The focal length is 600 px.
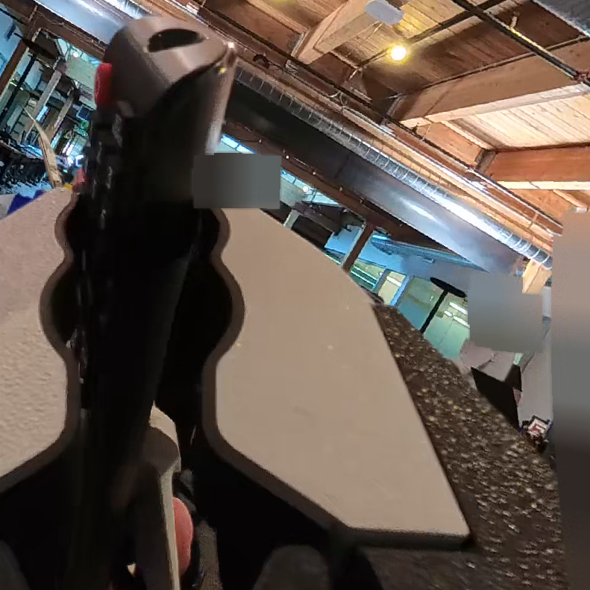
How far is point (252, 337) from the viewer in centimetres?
9.0

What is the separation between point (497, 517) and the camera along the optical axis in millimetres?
75

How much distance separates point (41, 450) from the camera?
0.219 feet

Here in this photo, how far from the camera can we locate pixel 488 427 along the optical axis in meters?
0.086

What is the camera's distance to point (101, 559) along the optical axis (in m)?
0.156

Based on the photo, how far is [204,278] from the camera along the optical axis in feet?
0.444

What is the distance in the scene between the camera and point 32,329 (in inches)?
3.22

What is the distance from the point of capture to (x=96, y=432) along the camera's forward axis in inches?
5.32
